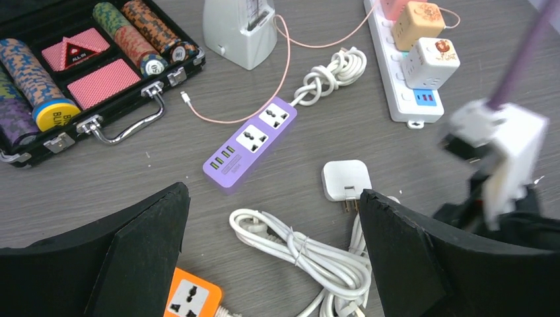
### Does aligning the hand with the purple power strip at (251,142) involve moving right? Format: JSON
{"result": false}

### lateral offset of the orange socket block at (188,301) from the gripper fingers in centimeters? Format: JSON Positive means right.
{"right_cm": -9.5}

### Hey, is the white adapter plug at (344,179) within 43 cm of your fingertips right now? Format: JSON
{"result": true}

### How far does the TCP still need to travel forward to reach the level of the purple power strip at (251,142) in centimeters? Format: JSON
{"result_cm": 18.8}

